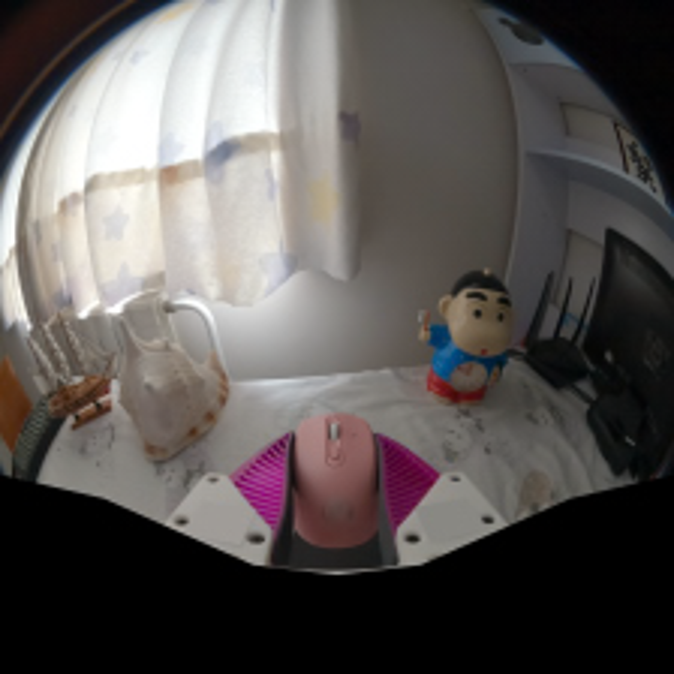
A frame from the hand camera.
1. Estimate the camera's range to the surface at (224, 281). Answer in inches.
Around 19.3 inches.
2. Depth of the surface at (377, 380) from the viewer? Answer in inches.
Roughly 18.7 inches.
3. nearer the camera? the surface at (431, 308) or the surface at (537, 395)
Looks like the surface at (537, 395).
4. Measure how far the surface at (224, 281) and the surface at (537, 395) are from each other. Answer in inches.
Around 27.2 inches, point to point.
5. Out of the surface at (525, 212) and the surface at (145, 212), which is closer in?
The surface at (145, 212), by the look of it.
